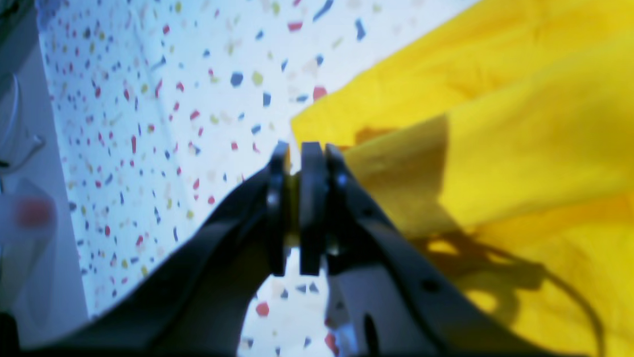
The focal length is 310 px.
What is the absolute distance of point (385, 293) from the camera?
0.228ft

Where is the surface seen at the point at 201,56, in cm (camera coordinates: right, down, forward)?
(-10.9, -11.4, 29.0)

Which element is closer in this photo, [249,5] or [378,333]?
[378,333]

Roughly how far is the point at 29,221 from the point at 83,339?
516 millimetres

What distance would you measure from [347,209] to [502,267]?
11.5cm

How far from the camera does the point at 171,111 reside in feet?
1.016

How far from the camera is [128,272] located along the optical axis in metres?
0.337

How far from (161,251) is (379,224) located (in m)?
0.296

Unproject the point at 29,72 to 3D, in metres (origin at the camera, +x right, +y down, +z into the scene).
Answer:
(-0.460, -0.170, 0.474)

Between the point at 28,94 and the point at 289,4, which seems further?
the point at 28,94

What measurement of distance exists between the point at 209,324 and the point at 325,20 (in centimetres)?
21.9

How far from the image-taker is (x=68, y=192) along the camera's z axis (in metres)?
0.406

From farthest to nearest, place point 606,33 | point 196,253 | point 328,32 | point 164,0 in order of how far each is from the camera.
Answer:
point 164,0
point 328,32
point 606,33
point 196,253

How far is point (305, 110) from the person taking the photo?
0.761ft

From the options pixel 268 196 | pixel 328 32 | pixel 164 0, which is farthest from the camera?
pixel 164 0

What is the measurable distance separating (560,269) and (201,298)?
17.1 cm

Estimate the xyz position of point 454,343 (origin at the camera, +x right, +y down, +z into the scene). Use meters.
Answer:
(0.023, 0.027, 0.051)

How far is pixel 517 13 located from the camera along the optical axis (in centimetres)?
16.7

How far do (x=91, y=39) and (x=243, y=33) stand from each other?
0.856 ft

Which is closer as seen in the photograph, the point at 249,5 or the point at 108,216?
the point at 249,5

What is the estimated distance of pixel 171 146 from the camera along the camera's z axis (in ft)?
1.010

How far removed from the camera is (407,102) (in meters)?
0.196

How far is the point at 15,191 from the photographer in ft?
1.617
